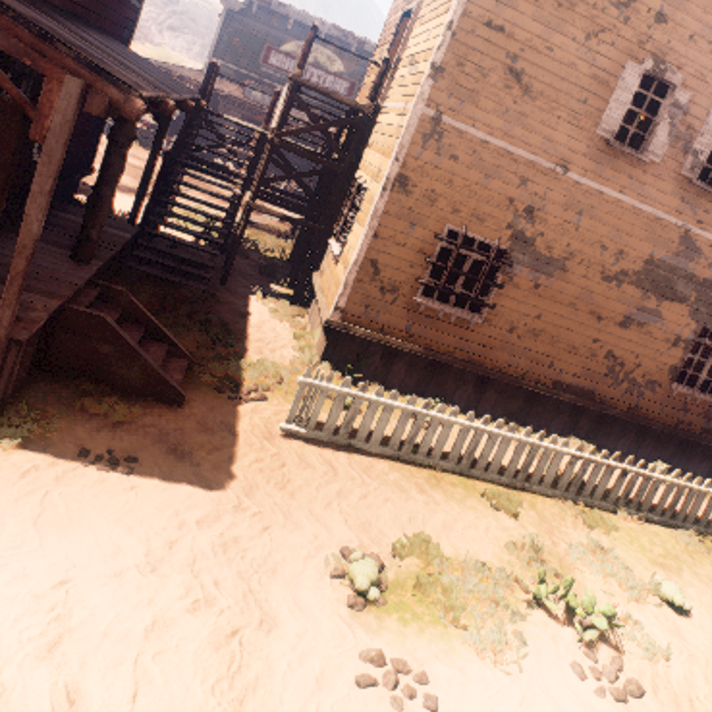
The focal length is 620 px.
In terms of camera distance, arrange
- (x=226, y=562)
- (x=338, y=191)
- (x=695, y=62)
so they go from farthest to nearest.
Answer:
(x=338, y=191) → (x=695, y=62) → (x=226, y=562)

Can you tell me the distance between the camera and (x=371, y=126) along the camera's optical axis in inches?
525

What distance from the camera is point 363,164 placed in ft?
41.9

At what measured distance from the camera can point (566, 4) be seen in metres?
9.48

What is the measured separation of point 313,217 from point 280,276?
2.06m

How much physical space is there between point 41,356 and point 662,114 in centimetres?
1074

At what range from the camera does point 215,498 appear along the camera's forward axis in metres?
7.08

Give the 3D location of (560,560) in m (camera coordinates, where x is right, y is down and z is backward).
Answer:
(2.75, 2.64, -8.42)

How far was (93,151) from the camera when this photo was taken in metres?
14.9

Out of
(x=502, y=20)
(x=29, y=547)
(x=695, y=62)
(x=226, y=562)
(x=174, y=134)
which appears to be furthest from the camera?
(x=174, y=134)

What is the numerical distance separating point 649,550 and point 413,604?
4926mm

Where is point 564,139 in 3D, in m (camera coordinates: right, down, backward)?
(3.79, -3.93, -10.40)

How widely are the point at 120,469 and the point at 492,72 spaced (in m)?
8.15

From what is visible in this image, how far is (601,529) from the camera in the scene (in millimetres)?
9670

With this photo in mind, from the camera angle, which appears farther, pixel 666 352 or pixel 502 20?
pixel 666 352

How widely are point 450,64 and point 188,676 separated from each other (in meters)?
8.98

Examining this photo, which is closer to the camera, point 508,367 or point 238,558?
point 238,558

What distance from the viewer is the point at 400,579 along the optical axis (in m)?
6.92

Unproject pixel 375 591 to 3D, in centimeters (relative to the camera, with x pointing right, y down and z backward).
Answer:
(23, 223, -644)

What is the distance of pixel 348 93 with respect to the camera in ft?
101

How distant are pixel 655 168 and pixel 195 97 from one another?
8.44m

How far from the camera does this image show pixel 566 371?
12243 millimetres
